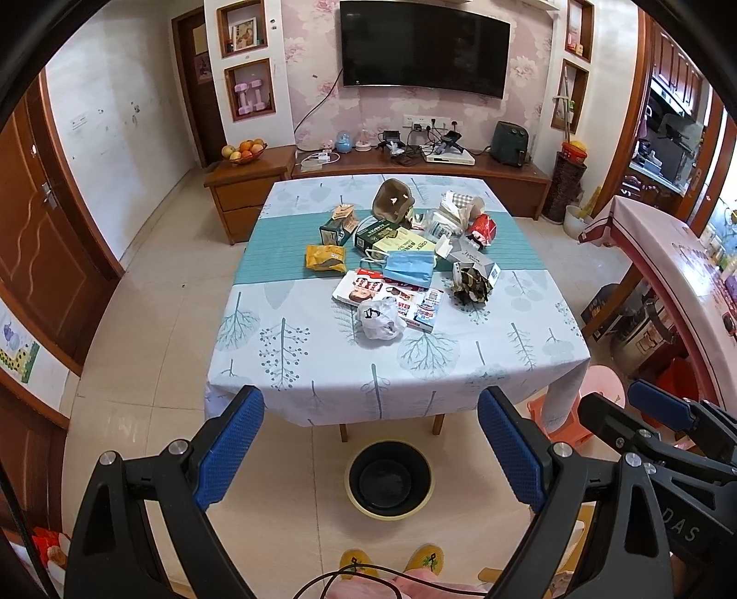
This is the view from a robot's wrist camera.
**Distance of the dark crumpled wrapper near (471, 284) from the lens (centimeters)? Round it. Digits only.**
44

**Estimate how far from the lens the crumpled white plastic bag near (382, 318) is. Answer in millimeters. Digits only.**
406

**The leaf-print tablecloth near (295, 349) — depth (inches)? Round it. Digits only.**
17

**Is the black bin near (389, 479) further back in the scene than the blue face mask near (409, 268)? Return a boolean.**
True

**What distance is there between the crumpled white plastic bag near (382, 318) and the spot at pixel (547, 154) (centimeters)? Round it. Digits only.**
229

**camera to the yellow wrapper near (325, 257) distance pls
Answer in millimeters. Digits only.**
510

